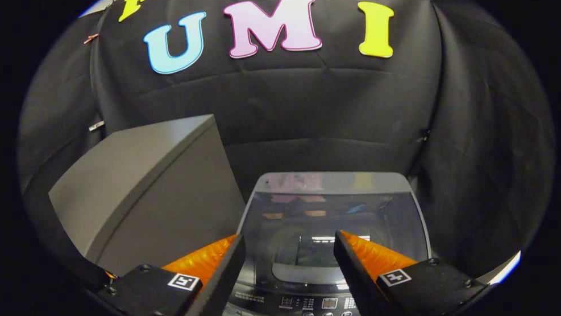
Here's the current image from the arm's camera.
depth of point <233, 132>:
85.0 cm
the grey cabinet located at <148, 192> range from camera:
16.4 cm
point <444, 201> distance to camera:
62.8 cm
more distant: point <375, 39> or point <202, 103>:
point <202, 103>
